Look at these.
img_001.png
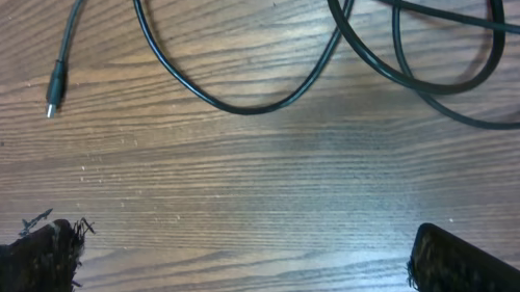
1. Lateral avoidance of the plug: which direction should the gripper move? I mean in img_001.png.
Right
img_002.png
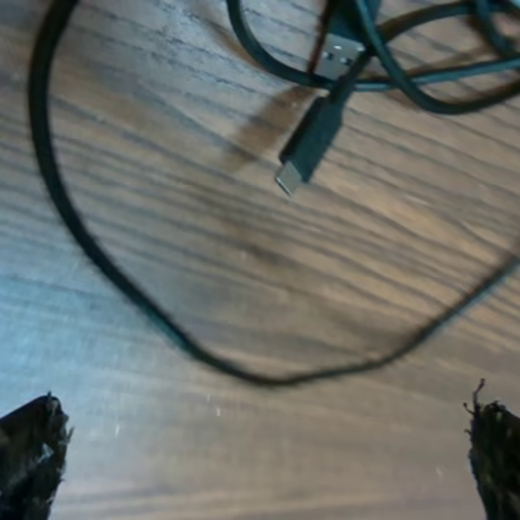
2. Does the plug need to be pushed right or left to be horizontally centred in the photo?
Left
